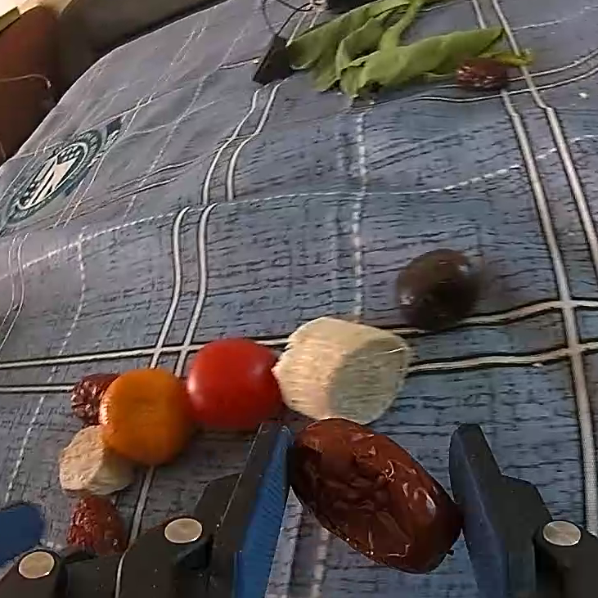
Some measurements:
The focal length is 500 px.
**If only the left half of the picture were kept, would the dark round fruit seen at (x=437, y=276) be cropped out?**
yes

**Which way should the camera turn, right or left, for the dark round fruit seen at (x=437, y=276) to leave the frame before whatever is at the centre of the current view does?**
left

